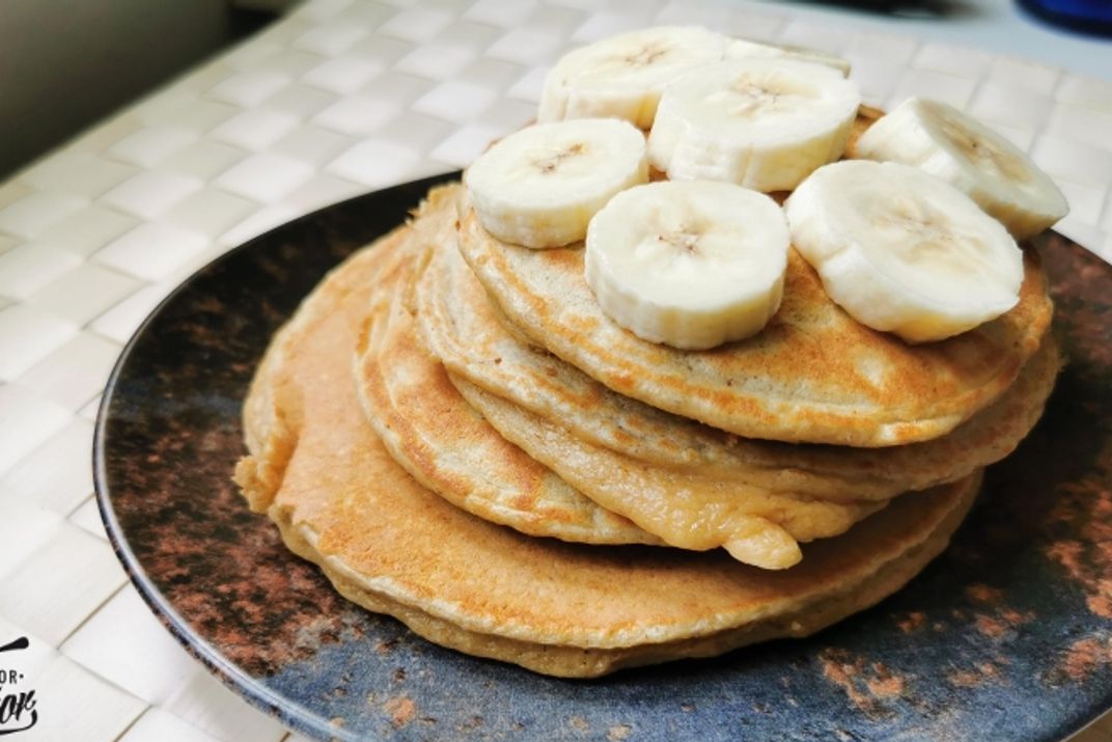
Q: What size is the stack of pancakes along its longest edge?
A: 115 mm
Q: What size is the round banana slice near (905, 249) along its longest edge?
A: 37 mm
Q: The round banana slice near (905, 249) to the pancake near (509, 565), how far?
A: 76 mm
